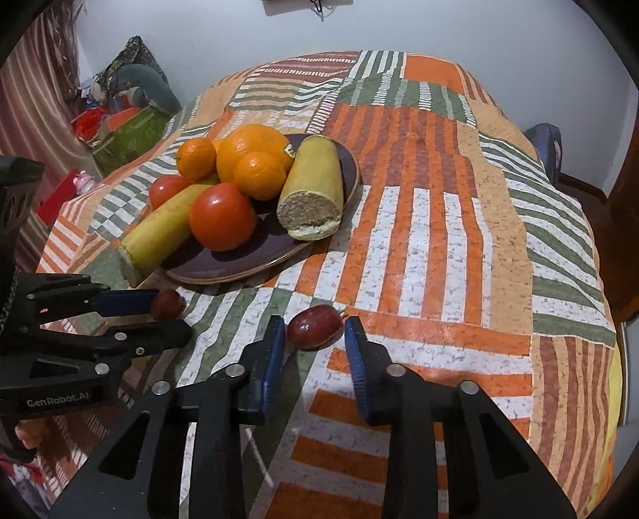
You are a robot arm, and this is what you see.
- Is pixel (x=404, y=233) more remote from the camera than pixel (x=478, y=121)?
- nope
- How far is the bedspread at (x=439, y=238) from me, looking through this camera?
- 5.4in
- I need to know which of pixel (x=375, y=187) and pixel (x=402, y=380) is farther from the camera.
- pixel (x=375, y=187)
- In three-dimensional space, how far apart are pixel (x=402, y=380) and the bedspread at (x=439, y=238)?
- 3.9in
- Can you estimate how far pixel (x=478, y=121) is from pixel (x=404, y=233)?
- 10.8in
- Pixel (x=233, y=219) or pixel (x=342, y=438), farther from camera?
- pixel (x=233, y=219)
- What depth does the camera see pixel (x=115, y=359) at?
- 3.2in
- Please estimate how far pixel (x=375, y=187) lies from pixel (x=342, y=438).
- 6.8in
